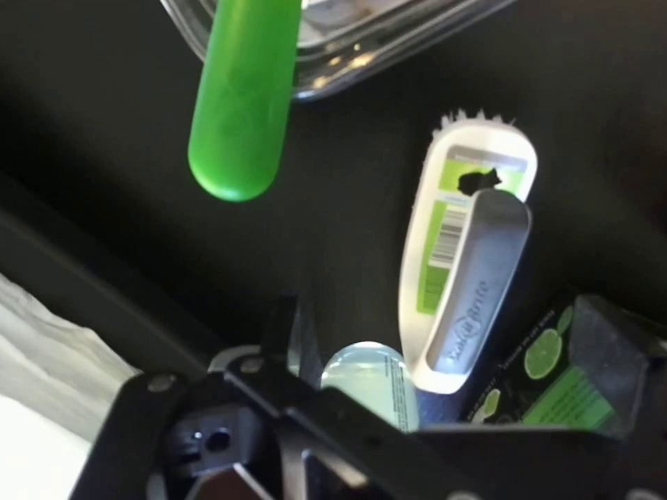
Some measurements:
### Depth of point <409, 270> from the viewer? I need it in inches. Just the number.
8.0

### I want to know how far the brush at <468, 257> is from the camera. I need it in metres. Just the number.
0.156

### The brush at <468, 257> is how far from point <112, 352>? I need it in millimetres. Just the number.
156

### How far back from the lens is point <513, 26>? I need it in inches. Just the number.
7.2

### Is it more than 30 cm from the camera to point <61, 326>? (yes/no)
No.

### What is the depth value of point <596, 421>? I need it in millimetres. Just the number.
188

